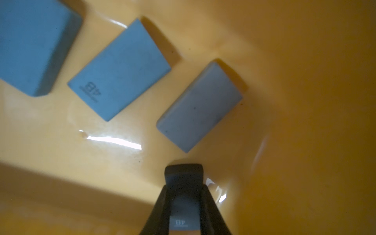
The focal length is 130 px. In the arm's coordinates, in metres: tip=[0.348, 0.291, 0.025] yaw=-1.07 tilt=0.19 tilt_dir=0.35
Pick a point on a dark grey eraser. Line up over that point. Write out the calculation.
Dark grey eraser: pixel (184, 215)
Spot straight below the gripper: (185, 192)
Gap right in the image ≈ 0.000 m
Gap up in the image ≈ -0.010 m
Image right, in the arm's axes = (cos(yaw), sin(yaw)) = (cos(-1.07), sin(-1.07)) = (0.480, -0.877)
Image up, in the arm's axes = (-sin(yaw), cos(yaw)) = (0.877, 0.480)
Move = gap right × image right + gap up × image up = 0.000 × (0.480, -0.877) + (-0.010) × (0.877, 0.480) = (-0.009, -0.005) m
New position = tip + move = (0.348, 0.291) + (-0.009, -0.005) = (0.339, 0.286) m
Distance to move = √((-0.009)² + (-0.005)²) = 0.010 m
Lined up before the move (within 0.02 m)? 0.010 < 0.02, so yes
